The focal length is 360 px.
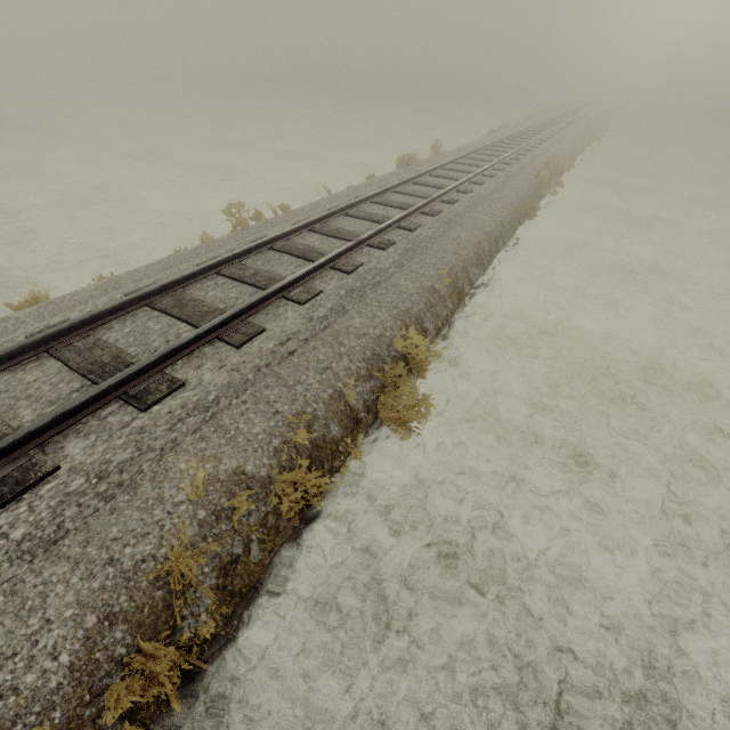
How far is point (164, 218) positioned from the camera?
12.0 metres

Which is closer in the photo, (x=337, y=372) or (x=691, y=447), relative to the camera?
(x=337, y=372)

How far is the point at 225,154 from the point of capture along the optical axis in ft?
67.4

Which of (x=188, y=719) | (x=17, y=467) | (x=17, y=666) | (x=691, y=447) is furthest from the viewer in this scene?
(x=691, y=447)

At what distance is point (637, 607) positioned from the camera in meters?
3.72

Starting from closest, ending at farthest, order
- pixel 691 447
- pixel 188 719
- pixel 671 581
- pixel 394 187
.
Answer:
pixel 188 719 → pixel 671 581 → pixel 691 447 → pixel 394 187

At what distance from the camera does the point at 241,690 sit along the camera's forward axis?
302 centimetres

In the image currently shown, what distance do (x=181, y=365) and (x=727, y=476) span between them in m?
7.61

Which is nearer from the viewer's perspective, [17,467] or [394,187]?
[17,467]

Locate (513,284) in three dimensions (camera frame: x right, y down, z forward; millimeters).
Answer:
(3973, -2146, 9742)

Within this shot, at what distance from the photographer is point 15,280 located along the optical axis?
8156mm

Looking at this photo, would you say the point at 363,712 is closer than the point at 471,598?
Yes

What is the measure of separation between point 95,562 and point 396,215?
932 cm

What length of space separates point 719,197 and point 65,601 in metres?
27.0

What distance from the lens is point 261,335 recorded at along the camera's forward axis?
528 cm

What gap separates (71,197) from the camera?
508 inches

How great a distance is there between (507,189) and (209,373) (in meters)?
12.6

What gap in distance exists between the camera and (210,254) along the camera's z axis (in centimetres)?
739

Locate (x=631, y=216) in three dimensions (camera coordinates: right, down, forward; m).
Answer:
(10.98, -6.14, 15.05)

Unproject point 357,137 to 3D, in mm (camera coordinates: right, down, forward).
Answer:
(-559, -17164, 27531)

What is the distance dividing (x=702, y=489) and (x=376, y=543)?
450 centimetres

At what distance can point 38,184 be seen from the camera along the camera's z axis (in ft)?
45.5
